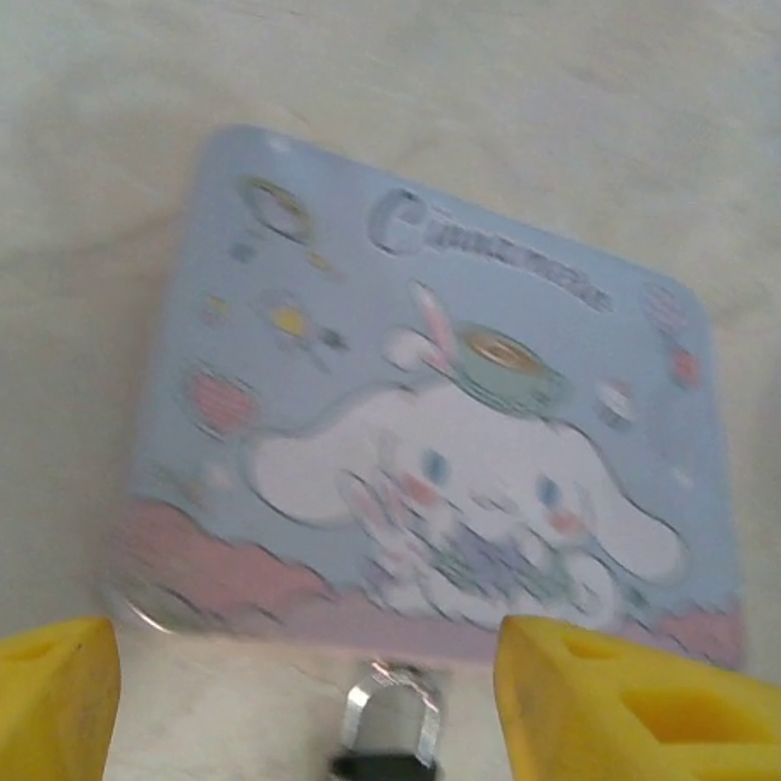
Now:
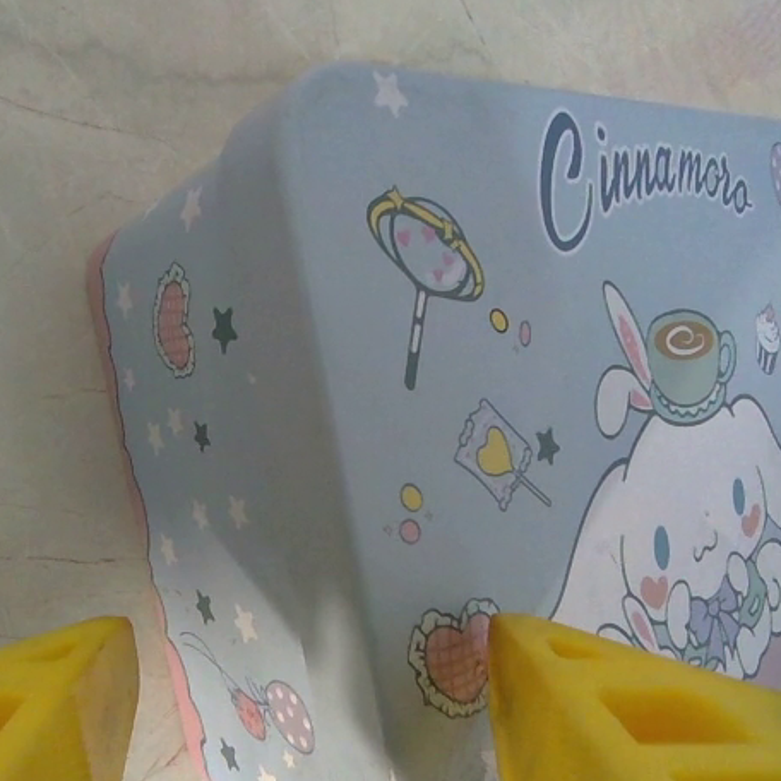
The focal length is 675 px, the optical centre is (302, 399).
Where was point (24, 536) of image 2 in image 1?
[38, 572]
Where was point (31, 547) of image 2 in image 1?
[44, 578]
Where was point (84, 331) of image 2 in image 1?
[52, 433]
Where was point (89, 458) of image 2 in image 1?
[73, 513]
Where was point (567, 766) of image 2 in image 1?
on the gripper
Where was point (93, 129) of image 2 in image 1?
[32, 306]
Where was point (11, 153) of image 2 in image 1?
out of view
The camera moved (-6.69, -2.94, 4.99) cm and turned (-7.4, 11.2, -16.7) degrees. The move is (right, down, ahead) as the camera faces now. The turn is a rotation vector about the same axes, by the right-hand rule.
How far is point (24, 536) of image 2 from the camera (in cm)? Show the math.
Match in image 1: (38, 572)
Lens distortion: small
With the camera's turn undone = (38, 572) rotated by (7.4, -11.2, 16.7) degrees = (-152, 386)
Parallax in x = -152 − 24 = -176 px
Pixels from centre = -152 − 302 = -454 px
Depth = (focal length × move right − pixels from centre × move ahead) ÷ parallax = (675 × (-6.69) − (-454) × 4.99) ÷ (-176) = (-4515.75 − (-2265.46)) ÷ (-176) = -2250.29 ÷ (-176) = 12.8 cm
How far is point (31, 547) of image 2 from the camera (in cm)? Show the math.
Match in image 1: (44, 578)
Lens distortion: small
With the camera's turn undone = (44, 578) rotated by (7.4, -11.2, 16.7) degrees = (-146, 394)
Parallax in x = -146 − 31 = -177 px
Pixels from centre = -146 − 302 = -448 px
Depth = (focal length × move right − pixels from centre × move ahead) ÷ parallax = (675 × (-6.69) − (-448) × 4.99) ÷ (-177) = (-4515.75 − (-2235.52)) ÷ (-177) = -2280.23 ÷ (-177) = 12.9 cm
